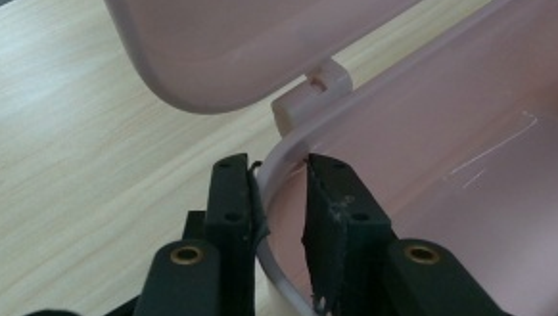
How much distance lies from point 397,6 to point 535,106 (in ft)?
0.669

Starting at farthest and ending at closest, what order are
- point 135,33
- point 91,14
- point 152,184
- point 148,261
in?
point 91,14 → point 152,184 → point 148,261 → point 135,33

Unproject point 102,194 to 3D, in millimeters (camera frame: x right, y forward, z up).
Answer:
(-101, 231, -21)

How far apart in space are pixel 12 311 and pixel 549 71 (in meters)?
0.315

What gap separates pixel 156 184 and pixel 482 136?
0.188m

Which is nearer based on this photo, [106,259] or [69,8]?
[106,259]

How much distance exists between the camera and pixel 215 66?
0.075 metres

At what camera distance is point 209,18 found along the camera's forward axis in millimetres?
72

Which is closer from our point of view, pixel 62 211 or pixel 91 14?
pixel 62 211

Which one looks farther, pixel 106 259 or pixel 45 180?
pixel 45 180

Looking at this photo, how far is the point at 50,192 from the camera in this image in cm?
23.2

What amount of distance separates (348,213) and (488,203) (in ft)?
0.592

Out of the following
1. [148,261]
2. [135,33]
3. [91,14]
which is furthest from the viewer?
[91,14]

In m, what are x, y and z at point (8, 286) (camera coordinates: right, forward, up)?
(-0.140, 0.203, -0.067)

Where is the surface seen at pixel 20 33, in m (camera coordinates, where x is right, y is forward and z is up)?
(-0.199, 0.303, 0.096)

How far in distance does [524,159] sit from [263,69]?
8.40 inches

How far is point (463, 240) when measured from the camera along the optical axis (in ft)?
0.714

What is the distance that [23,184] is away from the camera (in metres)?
0.234

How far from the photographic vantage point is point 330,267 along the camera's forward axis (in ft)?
0.265

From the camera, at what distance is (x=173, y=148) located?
0.247 meters

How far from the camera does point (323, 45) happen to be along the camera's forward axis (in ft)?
0.291

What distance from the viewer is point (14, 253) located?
0.212 metres
